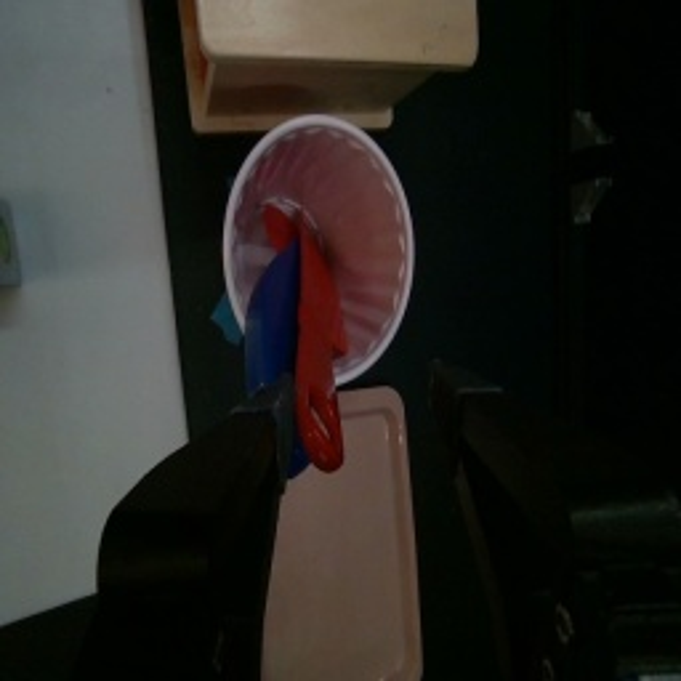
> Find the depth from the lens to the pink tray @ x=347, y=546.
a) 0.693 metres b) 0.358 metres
b
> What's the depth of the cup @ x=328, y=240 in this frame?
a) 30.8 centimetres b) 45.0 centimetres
a
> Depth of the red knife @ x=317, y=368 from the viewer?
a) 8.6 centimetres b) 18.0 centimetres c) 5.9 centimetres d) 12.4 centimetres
b
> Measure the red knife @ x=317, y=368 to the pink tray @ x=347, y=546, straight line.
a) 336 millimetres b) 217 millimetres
b
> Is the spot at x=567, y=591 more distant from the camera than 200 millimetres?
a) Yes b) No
b
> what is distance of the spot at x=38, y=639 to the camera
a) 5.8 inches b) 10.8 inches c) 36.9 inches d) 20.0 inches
b
